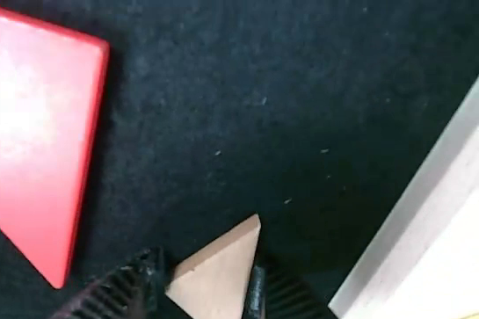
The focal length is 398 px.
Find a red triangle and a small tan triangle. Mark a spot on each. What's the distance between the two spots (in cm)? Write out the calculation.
Red triangle: at (3, 113), depth ≈ 9.3 cm
Small tan triangle: at (215, 286), depth ≈ 11.9 cm
Difference in the image plane ≈ 6.8 cm
Depth difference = 11.9 − 9.3 = 2.6 cm
Straight-line distance = √(difference in the image plane² + depth difference²) = √(6.8² + 2.6²) = 7.3 cm
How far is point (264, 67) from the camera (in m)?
0.093
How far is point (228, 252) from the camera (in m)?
0.113
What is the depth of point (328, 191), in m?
0.109
